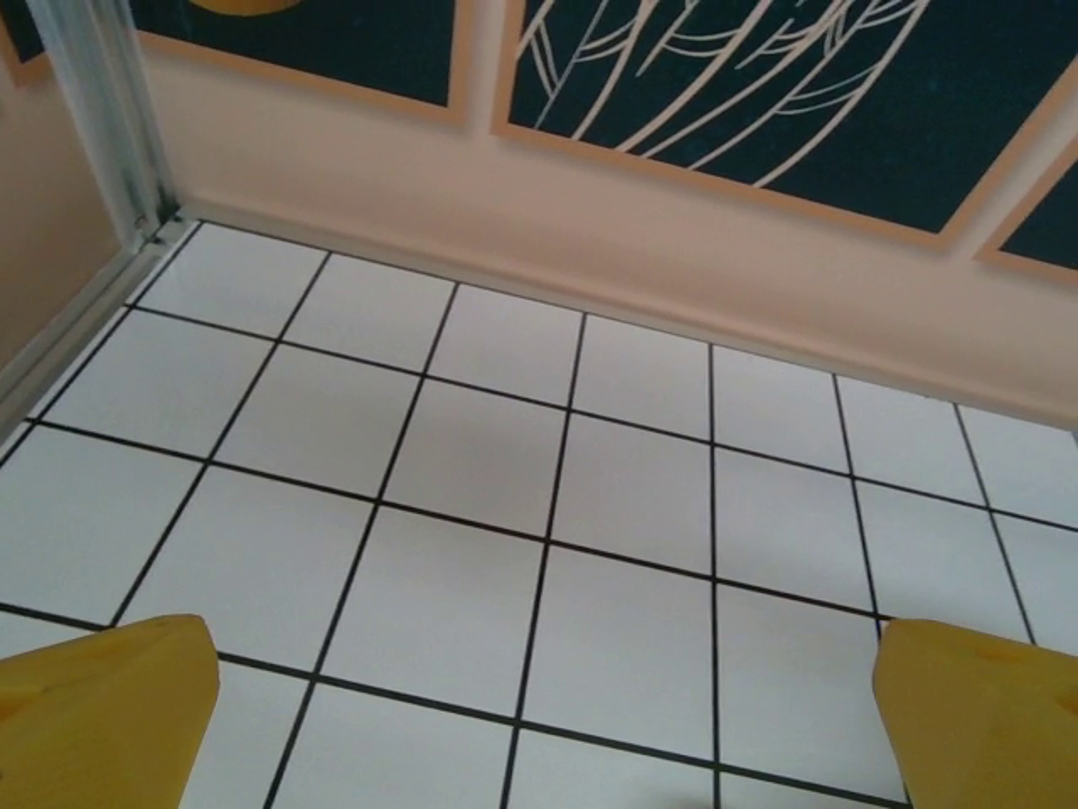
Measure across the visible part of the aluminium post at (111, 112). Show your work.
Real span ~ 5.2 cm
Endpoints: (76, 127), (148, 98)
Apparent span = sqrt((148 - 76)**2 + (127 - 98)**2) = 78 px
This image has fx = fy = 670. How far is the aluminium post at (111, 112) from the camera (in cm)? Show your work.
Distance from the camera = focal length * real span / apparent span = 670 * 5.2 / 78 = 44.7 cm
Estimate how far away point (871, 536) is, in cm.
42.6
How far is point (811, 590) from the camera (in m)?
0.394
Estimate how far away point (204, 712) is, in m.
0.092
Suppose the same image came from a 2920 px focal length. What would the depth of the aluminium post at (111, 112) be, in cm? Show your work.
Distance from the camera = focal length * real span / apparent span = 2920 * 5.2 / 78 = 194.7 cm
